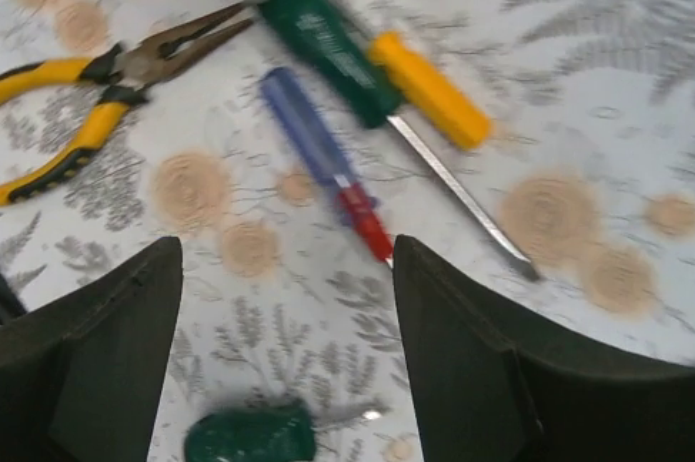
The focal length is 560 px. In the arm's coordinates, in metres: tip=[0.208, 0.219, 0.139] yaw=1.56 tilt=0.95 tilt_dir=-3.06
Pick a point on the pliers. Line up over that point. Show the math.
Pliers: at (156, 60)
Going straight down, the gripper lands at: (326, 235)
Error right in the picture: about -0.082 m
Error up in the picture: about 0.086 m
Picture right, in the arm's axes = (cos(yaw), sin(yaw)) = (cos(1.56), sin(1.56)) = (0.011, 1.000)
Picture up, in the arm's axes = (-sin(yaw), cos(yaw)) = (-1.000, 0.011)
Move = error right * picture right + error up * picture up = -0.082 * (0.011, 1.000) + 0.086 * (-1.000, 0.011) = (-0.087, -0.081) m
Target = tip + move = (0.208, 0.219) + (-0.087, -0.081) = (0.121, 0.138) m
Length of the move = sqrt((-0.087)^2 + (-0.081)^2) = 0.119 m
Lined up before moving (within 0.02 m)? 0.119 >= 0.02, so no
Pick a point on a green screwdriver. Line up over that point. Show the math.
Green screwdriver: at (236, 445)
Going straight down, the gripper lands at: (326, 235)
Error right in the picture: about -0.038 m
Error up in the picture: about -0.092 m
Picture right, in the arm's axes = (cos(yaw), sin(yaw)) = (cos(1.56), sin(1.56)) = (0.011, 1.000)
Picture up, in the arm's axes = (-sin(yaw), cos(yaw)) = (-1.000, 0.011)
Move = error right * picture right + error up * picture up = -0.038 * (0.011, 1.000) + (-0.092) * (-1.000, 0.011) = (0.092, -0.039) m
Target = tip + move = (0.208, 0.219) + (0.092, -0.039) = (0.300, 0.180) m
Length of the move = sqrt(0.092^2 + (-0.039)^2) = 0.100 m
Lined up before moving (within 0.02 m)? 0.100 >= 0.02, so no
